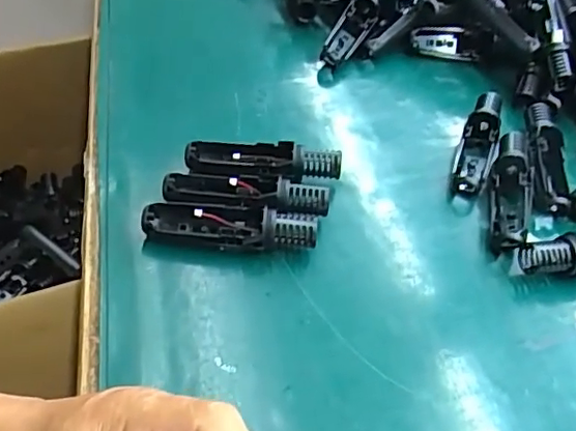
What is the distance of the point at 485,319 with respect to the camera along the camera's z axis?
1.376ft

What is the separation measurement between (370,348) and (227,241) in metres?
0.12

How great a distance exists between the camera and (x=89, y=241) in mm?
427

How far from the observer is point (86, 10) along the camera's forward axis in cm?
158.9

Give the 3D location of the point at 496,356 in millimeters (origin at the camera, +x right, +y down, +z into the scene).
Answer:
(135, 92, 391)

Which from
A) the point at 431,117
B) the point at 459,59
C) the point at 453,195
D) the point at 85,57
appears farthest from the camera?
the point at 85,57

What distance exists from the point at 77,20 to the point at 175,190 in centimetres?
136.3

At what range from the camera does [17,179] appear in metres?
0.92

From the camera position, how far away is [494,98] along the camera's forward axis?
545 millimetres

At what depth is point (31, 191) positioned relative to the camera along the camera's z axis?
2.978ft

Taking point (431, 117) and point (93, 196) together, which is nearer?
point (93, 196)

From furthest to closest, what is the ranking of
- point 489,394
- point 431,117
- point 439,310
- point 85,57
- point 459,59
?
point 85,57 > point 459,59 > point 431,117 > point 439,310 > point 489,394

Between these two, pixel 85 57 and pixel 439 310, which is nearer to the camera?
pixel 439 310

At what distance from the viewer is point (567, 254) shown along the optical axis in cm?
42.6

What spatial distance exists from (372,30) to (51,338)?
45.1 centimetres

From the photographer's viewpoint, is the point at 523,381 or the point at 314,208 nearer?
the point at 523,381

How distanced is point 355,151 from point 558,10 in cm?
26.6

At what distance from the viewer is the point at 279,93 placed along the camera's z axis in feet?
1.88

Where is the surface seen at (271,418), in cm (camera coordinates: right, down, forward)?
(-0.9, 11.8, 35.0)

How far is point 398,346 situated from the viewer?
15.28 inches

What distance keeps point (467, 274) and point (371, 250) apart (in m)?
0.07

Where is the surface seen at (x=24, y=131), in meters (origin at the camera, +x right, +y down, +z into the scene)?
(-0.418, -0.134, 0.954)

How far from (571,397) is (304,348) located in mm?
169
